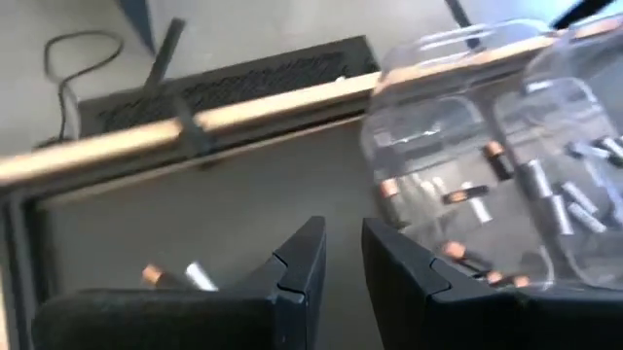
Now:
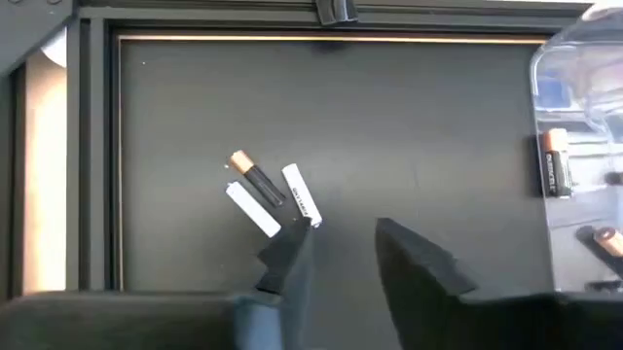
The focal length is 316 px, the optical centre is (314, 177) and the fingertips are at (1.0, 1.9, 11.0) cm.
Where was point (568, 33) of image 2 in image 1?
[374, 108]
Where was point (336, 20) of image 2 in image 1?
[197, 152]
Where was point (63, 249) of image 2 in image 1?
out of view
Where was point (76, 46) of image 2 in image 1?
[3, 223]
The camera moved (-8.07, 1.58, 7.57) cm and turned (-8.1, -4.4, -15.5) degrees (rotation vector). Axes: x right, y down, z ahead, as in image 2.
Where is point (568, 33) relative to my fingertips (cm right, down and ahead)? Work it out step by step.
Match in image 1: (374, 108)
Lens distortion: small
With the camera's turn undone = (374, 108) rotated by (8.1, 4.4, 15.5) degrees = (426, 81)
Shift in x = 426 - 568 = -142 px
Pixels from centre = 426 - 314 = 112 px
Depth = (focal length · move right - pixels from centre · move ahead) / shift = (316 · (-8.07) - 112 · 7.57) / (-142) = (-2550.12 - 847.84) / (-142) = -3397.96 / (-142) = 23.9 cm
Right of the camera ≈ 19.5 cm
Down from the camera ≈ -11.1 cm
Offset = (right, down, depth) - fingertips = (19.5, -11.1, 23.9) - (1.0, 1.9, 11.0) = (18.5, -13.0, 12.9) cm
Is that point where the fingertips would close? no
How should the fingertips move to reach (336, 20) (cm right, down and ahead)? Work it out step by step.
Match in image 1: (197, 152)
Lens distortion: small
With the camera's turn undone = (197, 152) rotated by (8.1, 4.4, 15.5) degrees = (238, 80)
Shift in x = 238 - 336 = -98 px
Pixels from centre = 238 - 314 = -76 px
Depth = (focal length · move right - pixels from centre · move ahead) / shift = (316 · (-8.07) - (-76) · 7.57) / (-98) = (-2550.12 - (-575.32)) / (-98) = -1974.8 / (-98) = 20.2 cm
Right of the camera = (x - centre x) · depth / focal length = (336 - 314) · 20.2 / 316 = 1.4 cm
Down from the camera = (y - centre y) · depth / focal length = (20 - 177) · 20.2 / 316 = -10.0 cm
Offset = (right, down, depth) - fingertips = (1.4, -10.0, 20.2) - (1.0, 1.9, 11.0) = (0.4, -11.9, 9.2) cm
Is that point where the fingertips would close? no
